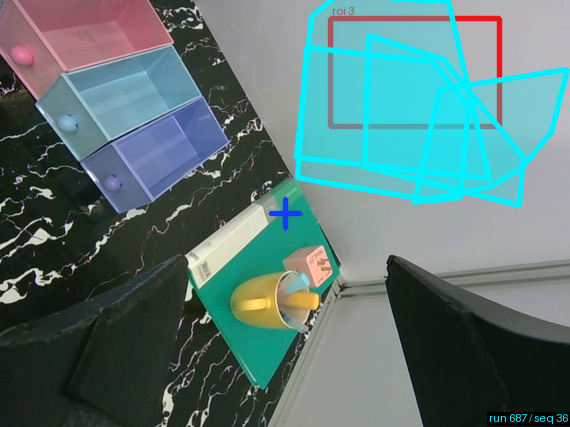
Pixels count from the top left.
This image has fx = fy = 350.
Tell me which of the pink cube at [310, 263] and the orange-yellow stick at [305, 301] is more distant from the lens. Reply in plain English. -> The pink cube, I'd say.
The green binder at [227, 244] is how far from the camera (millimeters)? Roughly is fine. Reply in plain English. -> I'd estimate 543 mm.
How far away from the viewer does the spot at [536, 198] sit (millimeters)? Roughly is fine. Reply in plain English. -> Approximately 561 mm.
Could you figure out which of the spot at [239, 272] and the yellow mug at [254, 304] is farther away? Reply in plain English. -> The spot at [239, 272] is deeper.
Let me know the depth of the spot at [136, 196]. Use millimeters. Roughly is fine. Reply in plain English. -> Somewhere near 394 mm.
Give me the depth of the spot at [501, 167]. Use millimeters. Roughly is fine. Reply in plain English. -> 557 mm, roughly.
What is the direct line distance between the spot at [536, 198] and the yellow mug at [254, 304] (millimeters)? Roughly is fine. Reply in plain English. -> The distance is about 483 mm.
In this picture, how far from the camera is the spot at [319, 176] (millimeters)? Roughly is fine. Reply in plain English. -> Around 715 mm.
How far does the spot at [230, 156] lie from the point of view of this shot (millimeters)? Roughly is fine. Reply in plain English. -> Looks like 607 mm.
